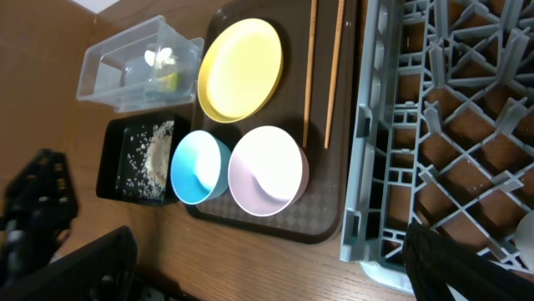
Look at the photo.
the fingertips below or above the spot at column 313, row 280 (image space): above
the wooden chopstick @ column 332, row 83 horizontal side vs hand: right
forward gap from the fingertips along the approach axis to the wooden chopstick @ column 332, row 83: 0.300 metres
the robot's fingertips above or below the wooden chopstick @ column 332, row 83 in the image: below
